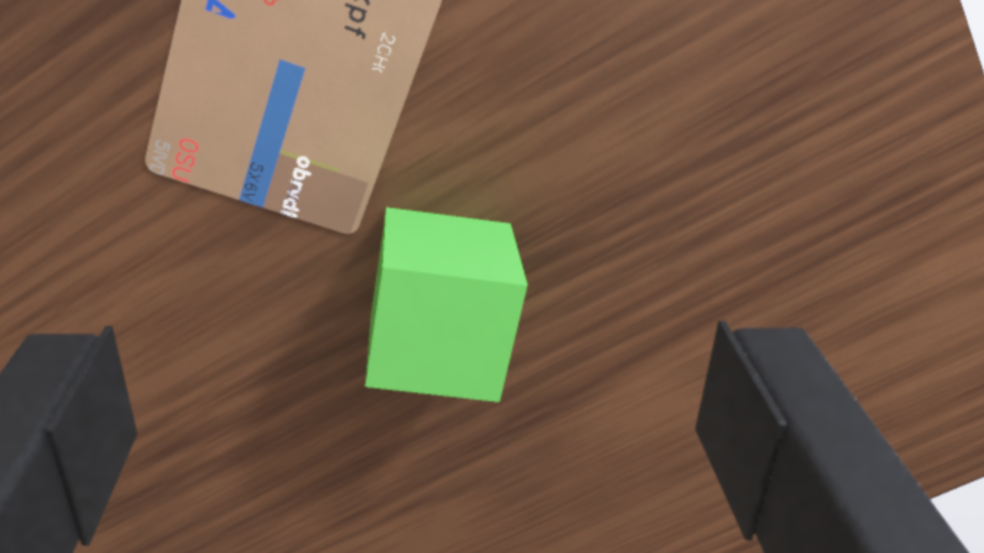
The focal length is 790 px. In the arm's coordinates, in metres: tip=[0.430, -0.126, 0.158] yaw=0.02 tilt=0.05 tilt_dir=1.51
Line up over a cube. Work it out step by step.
Cube: pixel (444, 306)
Where the gripper would land: (412, 156)
Offset right in the image ≈ 0.007 m
Offset up in the image ≈ -0.023 m
Image right, in the arm's axes = (cos(yaw), sin(yaw)) = (cos(0.02), sin(0.02)) = (1.000, 0.020)
Image up, in the arm's axes = (-sin(yaw), cos(yaw)) = (-0.020, 1.000)
Move = offset right * image right + offset up * image up = 0.007 * (1.000, 0.020) + (-0.023) * (-0.020, 1.000) = (0.007, -0.023) m
Goal = tip + move = (0.430, -0.126) + (0.007, -0.023) = (0.437, -0.149) m
Distance to move = sqrt(0.007^2 + (-0.023)^2) = 0.024 m
Lined up to begin with (within 0.02 m)? 0.024 >= 0.02, so no
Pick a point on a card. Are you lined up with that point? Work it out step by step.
Card: pixel (303, 41)
Where the gripper would land: (412, 156)
Offset right in the image ≈ -0.024 m
Offset up in the image ≈ 0.027 m
Image right, in the arm's axes = (cos(yaw), sin(yaw)) = (cos(0.02), sin(0.02)) = (1.000, 0.020)
Image up, in the arm's axes = (-sin(yaw), cos(yaw)) = (-0.020, 1.000)
Move = offset right * image right + offset up * image up = -0.024 * (1.000, 0.020) + 0.027 * (-0.020, 1.000) = (-0.025, 0.027) m
Goal = tip + move = (0.430, -0.126) + (-0.025, 0.027) = (0.405, -0.099) m
Distance to move = sqrt((-0.025)^2 + 0.027^2) = 0.037 m
Lined up (within 0.02 m)? 0.037 >= 0.02, so no
